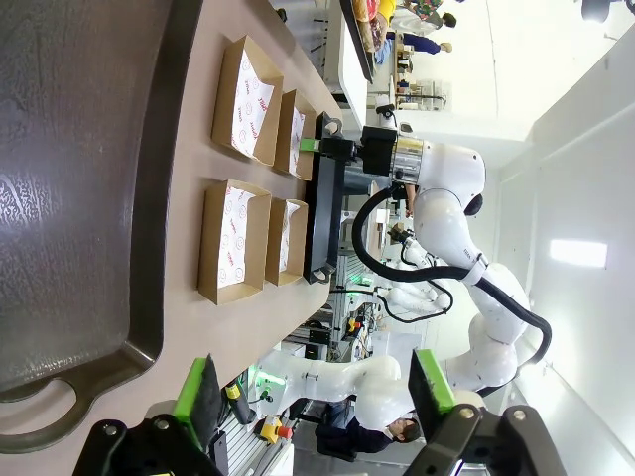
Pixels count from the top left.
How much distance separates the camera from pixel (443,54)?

about 3996 millimeters

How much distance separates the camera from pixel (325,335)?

about 2741 millimeters

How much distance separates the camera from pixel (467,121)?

about 3913 millimeters

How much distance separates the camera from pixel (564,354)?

about 2570 millimeters

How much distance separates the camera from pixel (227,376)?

about 481 millimeters

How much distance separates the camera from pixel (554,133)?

about 3125 millimeters

